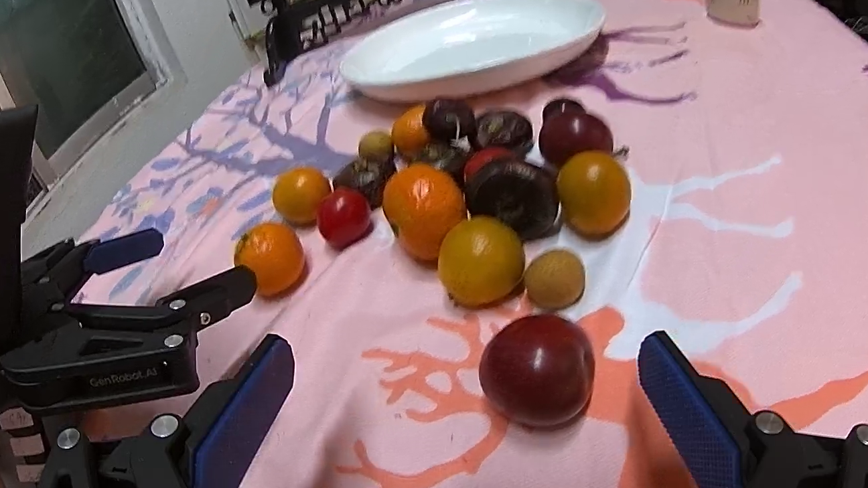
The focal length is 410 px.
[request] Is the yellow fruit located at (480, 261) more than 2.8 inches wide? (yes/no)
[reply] no
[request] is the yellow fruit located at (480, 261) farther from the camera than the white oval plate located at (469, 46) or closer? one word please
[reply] closer
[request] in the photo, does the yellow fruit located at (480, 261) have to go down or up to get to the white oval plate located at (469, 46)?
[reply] up
